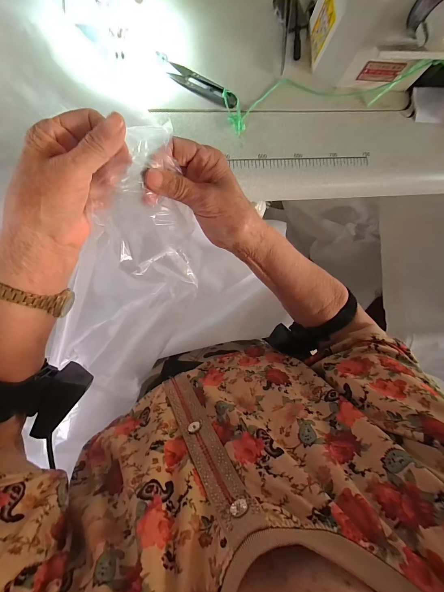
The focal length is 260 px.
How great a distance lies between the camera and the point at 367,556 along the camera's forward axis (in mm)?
146

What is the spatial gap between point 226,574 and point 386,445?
0.14 m

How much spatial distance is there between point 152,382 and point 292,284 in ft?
0.75

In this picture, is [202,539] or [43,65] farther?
[43,65]

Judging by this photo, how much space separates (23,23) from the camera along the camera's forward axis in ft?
0.97

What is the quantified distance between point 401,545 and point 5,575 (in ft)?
0.76

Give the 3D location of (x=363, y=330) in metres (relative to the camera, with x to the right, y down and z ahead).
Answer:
(0.165, 0.040, 0.303)

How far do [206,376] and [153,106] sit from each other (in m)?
0.34

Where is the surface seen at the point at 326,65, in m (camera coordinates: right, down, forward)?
(0.137, -0.301, 0.339)

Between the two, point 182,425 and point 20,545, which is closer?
point 20,545

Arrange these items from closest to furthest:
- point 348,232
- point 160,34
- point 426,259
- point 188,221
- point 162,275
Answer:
point 188,221
point 162,275
point 160,34
point 426,259
point 348,232

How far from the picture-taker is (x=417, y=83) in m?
0.36

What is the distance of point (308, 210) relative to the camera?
879mm

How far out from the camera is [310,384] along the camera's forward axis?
0.929 feet

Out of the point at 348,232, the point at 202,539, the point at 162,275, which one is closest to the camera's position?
the point at 202,539

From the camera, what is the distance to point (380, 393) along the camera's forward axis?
0.23 m

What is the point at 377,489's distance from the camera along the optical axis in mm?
175

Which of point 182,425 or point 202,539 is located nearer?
point 202,539

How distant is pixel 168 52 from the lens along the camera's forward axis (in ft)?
1.10

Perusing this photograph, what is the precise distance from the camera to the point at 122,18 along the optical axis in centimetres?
32.5

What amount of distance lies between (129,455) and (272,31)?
0.54m

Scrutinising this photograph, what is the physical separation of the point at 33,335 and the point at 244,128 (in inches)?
13.14

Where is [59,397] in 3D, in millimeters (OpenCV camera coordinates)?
(-151, 94, 240)
